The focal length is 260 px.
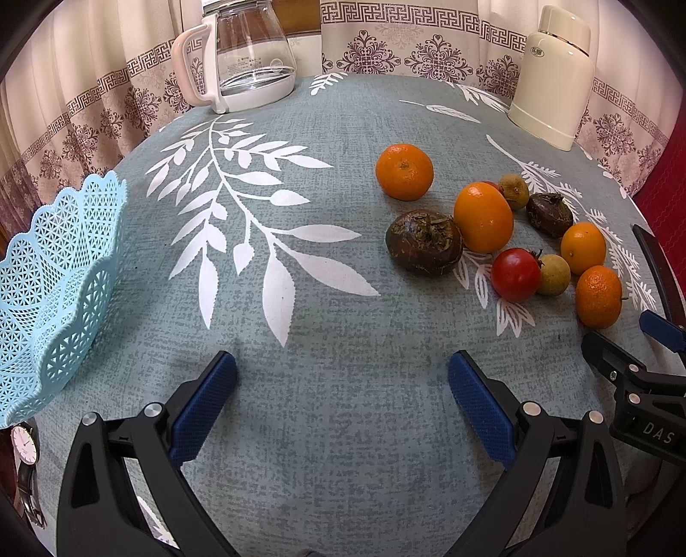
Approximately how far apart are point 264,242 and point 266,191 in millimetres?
54

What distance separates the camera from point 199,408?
73 mm

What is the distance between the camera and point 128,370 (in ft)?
0.336

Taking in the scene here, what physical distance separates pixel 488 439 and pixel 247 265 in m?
0.141

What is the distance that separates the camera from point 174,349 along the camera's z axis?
112mm

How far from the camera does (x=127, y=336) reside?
11.4 centimetres

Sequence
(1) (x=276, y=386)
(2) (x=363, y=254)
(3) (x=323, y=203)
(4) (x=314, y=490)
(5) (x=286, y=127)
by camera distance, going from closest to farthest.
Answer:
(4) (x=314, y=490), (1) (x=276, y=386), (2) (x=363, y=254), (3) (x=323, y=203), (5) (x=286, y=127)

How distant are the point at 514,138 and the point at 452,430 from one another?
1.099 feet

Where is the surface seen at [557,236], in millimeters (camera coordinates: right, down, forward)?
(158, -33, 142)

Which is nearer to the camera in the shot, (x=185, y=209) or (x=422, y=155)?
(x=422, y=155)

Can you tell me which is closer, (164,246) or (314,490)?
(314,490)

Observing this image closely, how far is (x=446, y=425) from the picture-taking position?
0.090 m

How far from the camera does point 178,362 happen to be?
4.25 inches

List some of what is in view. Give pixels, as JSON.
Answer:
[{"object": "wristwatch", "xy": [26, 467]}, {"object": "glass kettle", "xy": [251, 52]}, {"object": "light blue lattice basket", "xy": [52, 296]}]

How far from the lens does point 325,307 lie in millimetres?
126

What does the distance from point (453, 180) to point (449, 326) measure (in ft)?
0.425

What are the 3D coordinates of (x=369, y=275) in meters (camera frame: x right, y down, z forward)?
(0.015, -0.003, 0.137)

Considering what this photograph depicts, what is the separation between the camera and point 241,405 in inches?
3.84
